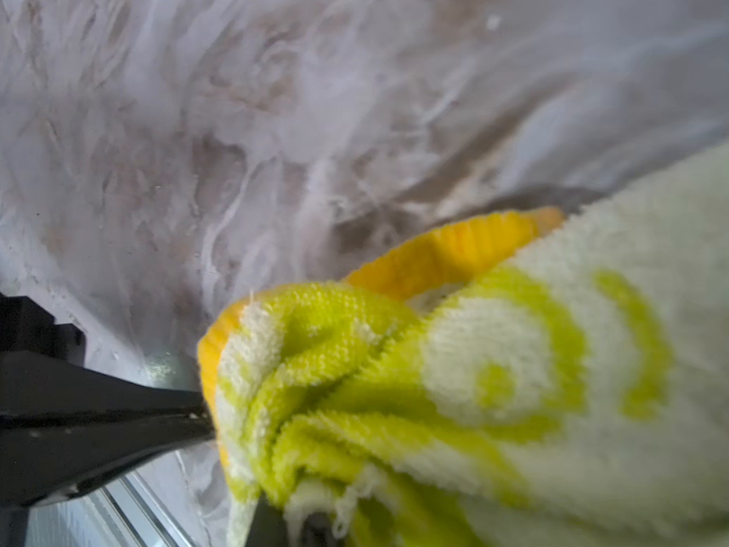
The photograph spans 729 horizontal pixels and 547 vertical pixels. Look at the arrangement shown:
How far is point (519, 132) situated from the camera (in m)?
0.094

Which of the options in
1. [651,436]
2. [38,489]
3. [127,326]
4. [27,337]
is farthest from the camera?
[127,326]

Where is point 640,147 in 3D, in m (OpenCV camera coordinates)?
(0.053, -0.023, 0.085)

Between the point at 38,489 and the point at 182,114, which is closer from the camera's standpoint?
the point at 38,489

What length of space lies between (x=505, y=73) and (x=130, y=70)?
17.0 cm

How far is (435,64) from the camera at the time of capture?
10.0cm

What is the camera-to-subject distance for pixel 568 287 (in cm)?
7.7

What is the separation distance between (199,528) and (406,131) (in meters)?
0.202

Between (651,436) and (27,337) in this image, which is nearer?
(651,436)

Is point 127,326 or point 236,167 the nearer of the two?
point 236,167

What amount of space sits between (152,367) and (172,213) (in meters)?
0.083

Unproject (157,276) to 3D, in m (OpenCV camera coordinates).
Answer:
(-0.106, 0.001, 0.172)

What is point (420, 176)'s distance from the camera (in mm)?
105

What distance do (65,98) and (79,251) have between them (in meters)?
0.090

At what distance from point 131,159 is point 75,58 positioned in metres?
0.080

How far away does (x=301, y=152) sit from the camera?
0.123m

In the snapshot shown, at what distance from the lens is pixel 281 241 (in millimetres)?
131

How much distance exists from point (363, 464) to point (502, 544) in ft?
0.109

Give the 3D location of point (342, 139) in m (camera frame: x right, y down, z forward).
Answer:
(-0.008, -0.039, 0.115)

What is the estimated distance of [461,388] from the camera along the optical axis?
0.257 ft

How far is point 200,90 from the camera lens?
0.466ft

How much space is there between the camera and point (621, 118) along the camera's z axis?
8.6 cm

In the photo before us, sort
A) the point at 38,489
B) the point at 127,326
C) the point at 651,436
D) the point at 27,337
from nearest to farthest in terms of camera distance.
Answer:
the point at 651,436, the point at 38,489, the point at 27,337, the point at 127,326
